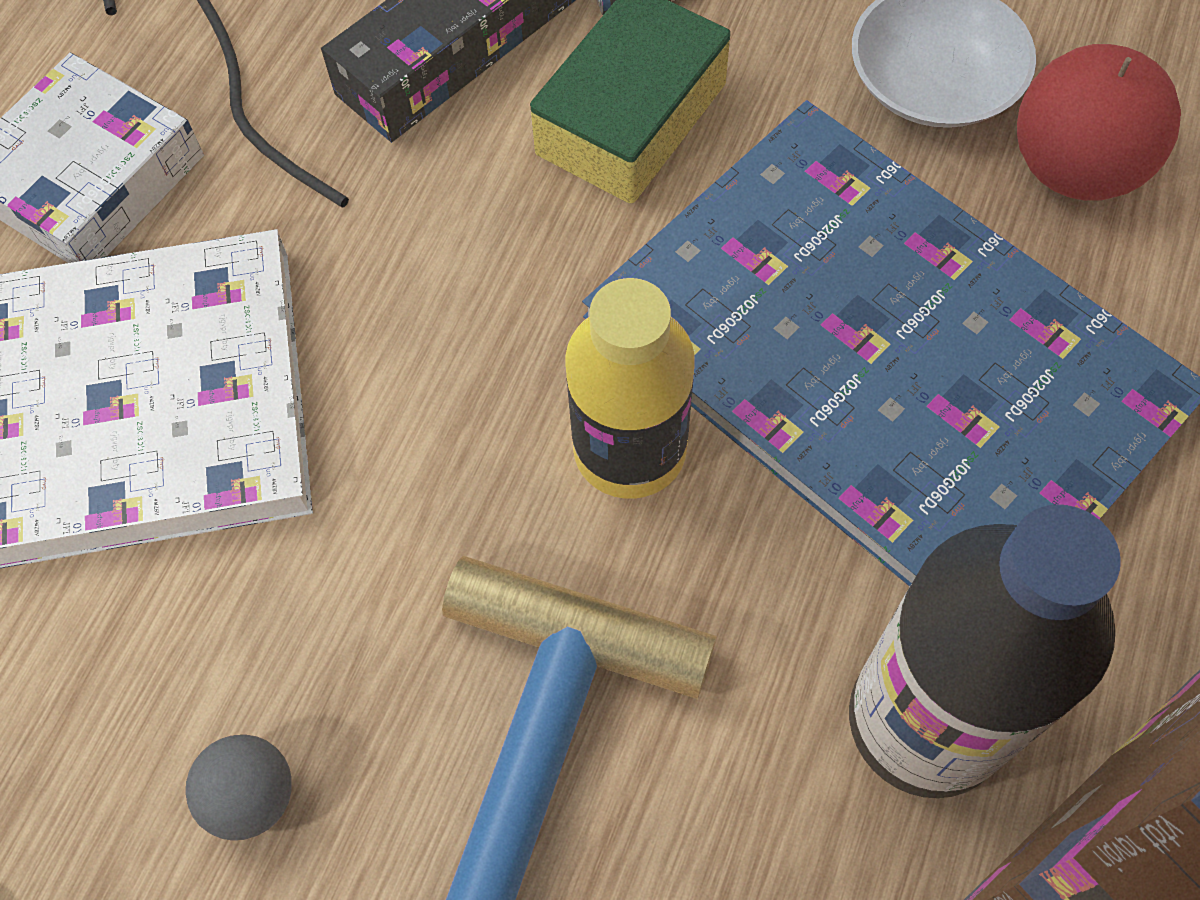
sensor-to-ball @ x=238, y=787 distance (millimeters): 496
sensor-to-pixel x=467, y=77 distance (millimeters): 680
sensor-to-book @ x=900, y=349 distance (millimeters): 598
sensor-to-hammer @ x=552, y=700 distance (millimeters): 522
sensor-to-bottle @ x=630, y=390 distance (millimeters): 505
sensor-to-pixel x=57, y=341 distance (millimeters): 601
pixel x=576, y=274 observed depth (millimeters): 635
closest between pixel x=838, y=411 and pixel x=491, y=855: pixel x=491, y=855
